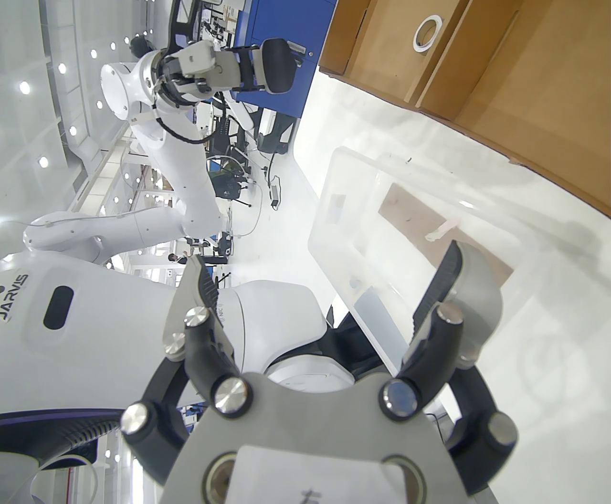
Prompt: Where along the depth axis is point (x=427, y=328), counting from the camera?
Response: 7.5 centimetres

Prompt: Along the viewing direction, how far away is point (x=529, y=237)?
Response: 22.7 centimetres

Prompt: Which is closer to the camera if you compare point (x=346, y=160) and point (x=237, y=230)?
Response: point (x=346, y=160)

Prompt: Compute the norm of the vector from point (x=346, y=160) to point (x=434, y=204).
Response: 15.2 centimetres

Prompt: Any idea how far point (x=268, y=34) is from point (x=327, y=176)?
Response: 111.4 centimetres

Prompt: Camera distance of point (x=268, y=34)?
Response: 105.3 centimetres

